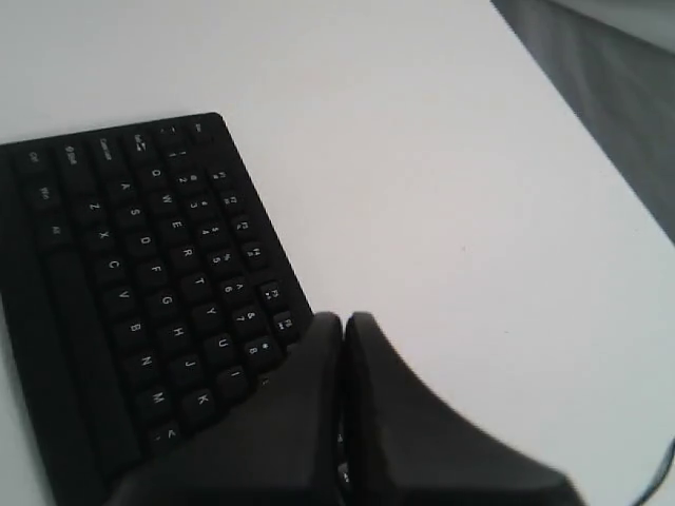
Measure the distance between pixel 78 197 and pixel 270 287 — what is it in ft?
0.39

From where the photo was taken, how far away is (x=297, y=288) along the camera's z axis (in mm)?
308

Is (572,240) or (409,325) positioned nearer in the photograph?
(409,325)

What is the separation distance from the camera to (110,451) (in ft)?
0.78

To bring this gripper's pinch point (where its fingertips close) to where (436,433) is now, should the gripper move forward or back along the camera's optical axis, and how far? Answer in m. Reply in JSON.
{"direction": "back", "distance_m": 0.053}

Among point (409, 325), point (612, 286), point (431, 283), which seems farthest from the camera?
point (612, 286)

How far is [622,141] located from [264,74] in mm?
836

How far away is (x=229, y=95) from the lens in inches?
15.29

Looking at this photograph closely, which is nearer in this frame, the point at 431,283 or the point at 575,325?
the point at 431,283

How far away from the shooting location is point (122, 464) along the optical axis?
0.779ft

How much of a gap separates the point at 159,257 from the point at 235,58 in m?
0.19

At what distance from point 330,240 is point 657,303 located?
28.4 centimetres

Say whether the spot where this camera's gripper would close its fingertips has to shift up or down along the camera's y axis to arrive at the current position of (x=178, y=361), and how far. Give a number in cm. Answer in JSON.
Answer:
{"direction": "down", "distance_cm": 3.2}

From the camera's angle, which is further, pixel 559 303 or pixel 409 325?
pixel 559 303

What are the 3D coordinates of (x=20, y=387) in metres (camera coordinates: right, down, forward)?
(-0.154, 0.076, 0.256)

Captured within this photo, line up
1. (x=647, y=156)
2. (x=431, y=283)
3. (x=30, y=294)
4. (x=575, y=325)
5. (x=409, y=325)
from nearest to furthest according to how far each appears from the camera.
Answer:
(x=30, y=294)
(x=409, y=325)
(x=431, y=283)
(x=575, y=325)
(x=647, y=156)

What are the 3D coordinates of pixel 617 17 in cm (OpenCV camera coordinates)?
(49.5, -37.7, 92.4)

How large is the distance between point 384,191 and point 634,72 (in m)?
0.78

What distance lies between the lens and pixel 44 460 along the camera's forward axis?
0.24 m

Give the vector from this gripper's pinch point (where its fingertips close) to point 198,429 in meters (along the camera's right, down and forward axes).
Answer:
(-0.068, 0.062, 0.133)

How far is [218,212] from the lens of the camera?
31.6 cm

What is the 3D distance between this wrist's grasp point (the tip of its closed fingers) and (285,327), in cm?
17.4

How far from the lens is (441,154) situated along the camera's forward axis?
0.43 m

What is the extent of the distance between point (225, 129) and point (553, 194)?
28.6 cm

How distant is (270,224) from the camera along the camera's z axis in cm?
32.4

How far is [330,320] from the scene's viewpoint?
0.11m

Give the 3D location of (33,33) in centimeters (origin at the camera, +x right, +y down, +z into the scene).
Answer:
(-20.6, -13.5, 35.7)
